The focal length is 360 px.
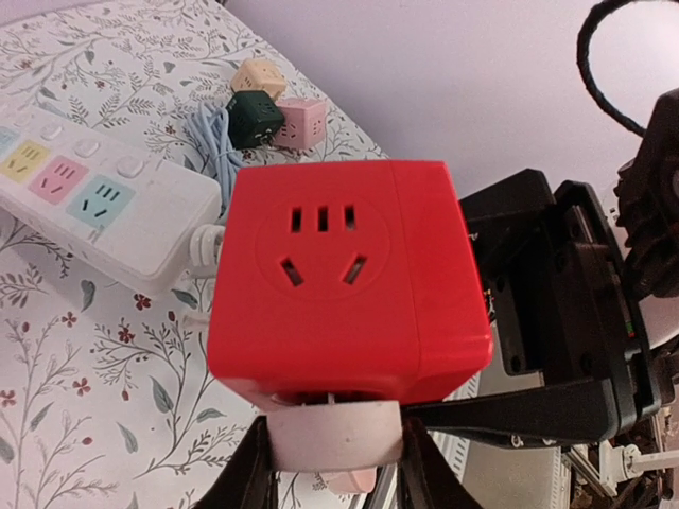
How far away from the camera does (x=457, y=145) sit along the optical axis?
70.2 centimetres

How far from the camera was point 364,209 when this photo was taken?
0.285 feet

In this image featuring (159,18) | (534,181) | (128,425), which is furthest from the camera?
(159,18)

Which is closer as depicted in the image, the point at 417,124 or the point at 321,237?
the point at 321,237

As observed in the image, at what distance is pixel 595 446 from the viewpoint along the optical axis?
2.406ft

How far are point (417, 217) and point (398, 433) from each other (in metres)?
0.054

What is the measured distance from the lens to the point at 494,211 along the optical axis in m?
0.124

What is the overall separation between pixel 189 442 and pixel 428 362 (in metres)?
0.264

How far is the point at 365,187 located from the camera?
0.298ft

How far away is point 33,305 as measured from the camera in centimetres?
21.4

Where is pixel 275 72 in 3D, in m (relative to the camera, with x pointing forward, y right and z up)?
(0.491, -0.091, 0.263)

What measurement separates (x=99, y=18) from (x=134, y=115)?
224mm

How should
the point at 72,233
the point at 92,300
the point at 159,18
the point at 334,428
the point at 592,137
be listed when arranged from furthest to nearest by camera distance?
the point at 592,137
the point at 159,18
the point at 92,300
the point at 72,233
the point at 334,428

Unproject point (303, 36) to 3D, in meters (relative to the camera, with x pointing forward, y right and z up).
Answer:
(0.676, -0.069, 0.452)

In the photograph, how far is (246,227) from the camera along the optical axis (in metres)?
0.085

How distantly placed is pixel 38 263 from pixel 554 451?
91.7cm

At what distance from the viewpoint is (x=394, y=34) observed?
61.4 cm

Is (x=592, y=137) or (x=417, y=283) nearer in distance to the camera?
(x=417, y=283)

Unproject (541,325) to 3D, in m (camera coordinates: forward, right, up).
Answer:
(0.132, 0.085, -0.031)

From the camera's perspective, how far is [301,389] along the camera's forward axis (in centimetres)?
7.7

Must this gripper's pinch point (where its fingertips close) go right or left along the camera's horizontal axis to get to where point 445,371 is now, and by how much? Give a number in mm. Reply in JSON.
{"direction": "right", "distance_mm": 22}

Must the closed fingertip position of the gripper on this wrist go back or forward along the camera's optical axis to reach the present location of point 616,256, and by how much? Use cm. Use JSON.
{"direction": "forward", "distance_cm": 1.8}

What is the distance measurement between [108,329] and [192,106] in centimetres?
31.1

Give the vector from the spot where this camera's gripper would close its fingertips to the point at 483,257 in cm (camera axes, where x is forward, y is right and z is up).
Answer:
(5.8, 6.4, 4.9)

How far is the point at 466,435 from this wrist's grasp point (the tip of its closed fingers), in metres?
0.060

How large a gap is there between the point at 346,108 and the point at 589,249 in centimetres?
70.6

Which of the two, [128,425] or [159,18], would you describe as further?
[159,18]
